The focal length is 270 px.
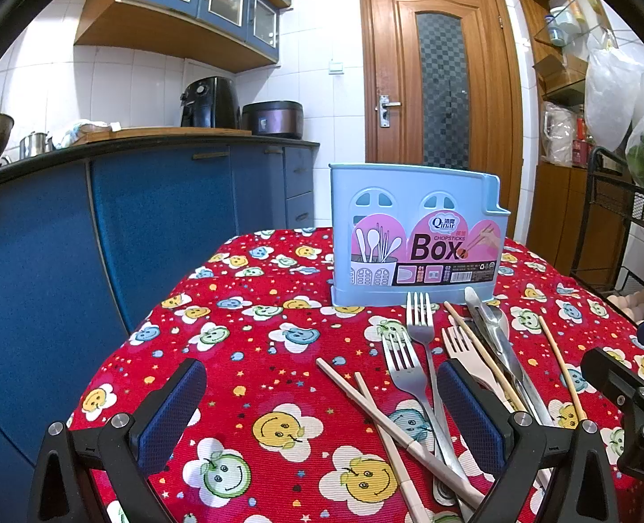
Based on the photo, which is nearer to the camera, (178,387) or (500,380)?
(178,387)

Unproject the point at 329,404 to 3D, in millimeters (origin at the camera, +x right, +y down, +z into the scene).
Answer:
(5, 87, 153)

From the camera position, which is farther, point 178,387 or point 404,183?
point 404,183

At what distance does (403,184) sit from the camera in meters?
0.224

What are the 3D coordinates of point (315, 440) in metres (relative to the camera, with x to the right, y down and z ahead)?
(-0.004, 0.097, 0.127)

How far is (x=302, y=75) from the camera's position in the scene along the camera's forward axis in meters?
1.319

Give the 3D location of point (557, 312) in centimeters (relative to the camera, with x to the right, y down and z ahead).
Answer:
(25.8, 5.0, 21.5)

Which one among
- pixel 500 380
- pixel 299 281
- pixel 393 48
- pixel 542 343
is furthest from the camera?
pixel 393 48

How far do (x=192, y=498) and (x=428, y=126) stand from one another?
5.069 feet

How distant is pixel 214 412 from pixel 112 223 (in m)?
0.471

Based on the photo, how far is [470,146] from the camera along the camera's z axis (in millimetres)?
1203

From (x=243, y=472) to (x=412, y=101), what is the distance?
153.2 cm

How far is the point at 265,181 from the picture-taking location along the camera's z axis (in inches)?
39.55

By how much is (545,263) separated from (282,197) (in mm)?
1017

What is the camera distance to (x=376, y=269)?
0.254 meters

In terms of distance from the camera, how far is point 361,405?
145 mm

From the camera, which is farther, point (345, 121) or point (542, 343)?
point (345, 121)

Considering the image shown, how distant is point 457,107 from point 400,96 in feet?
0.998

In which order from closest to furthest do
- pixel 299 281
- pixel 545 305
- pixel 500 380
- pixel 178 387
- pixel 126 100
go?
pixel 178 387 → pixel 500 380 → pixel 545 305 → pixel 299 281 → pixel 126 100

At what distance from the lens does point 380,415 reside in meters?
0.135

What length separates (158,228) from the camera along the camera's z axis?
1.773 ft

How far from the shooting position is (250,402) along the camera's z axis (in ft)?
0.497

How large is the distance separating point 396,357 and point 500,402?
0.400 feet
